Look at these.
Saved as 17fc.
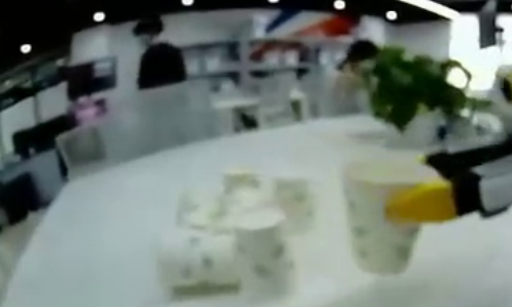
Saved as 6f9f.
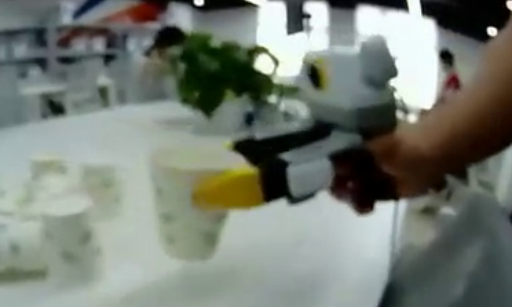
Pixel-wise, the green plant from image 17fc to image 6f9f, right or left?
Left.
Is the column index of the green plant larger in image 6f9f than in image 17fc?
No.
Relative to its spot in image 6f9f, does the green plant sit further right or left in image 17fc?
Right.
